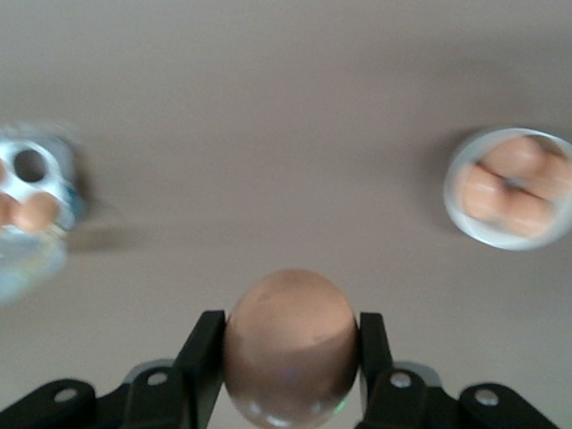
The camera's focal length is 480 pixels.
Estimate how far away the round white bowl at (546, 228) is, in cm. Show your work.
Actual size ≈ 11.8 cm
Opposite edges: (500, 248), (534, 130)
Size in the image = √((534 − 500)² + (248 − 130)²) = 123 px
Distance = focal length × actual size ÷ size in the image = 480 × 11.8 ÷ 123 = 46.0 cm
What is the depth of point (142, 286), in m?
0.551
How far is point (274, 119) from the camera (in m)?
0.470
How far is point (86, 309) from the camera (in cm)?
56.7
